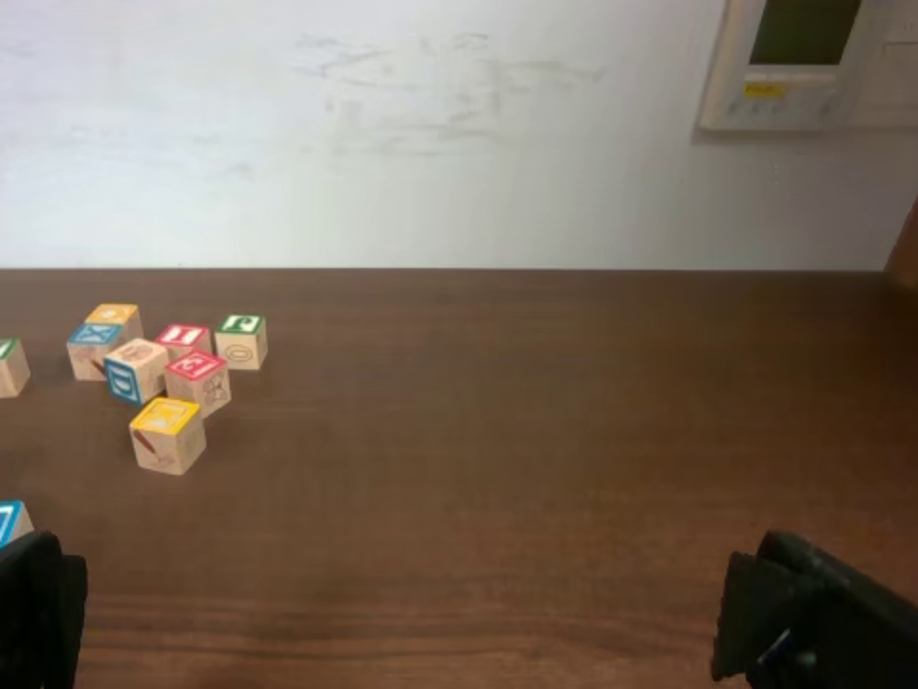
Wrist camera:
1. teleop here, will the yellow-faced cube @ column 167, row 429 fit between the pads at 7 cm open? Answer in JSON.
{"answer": true}
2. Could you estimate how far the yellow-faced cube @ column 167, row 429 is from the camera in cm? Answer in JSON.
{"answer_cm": 35.0}
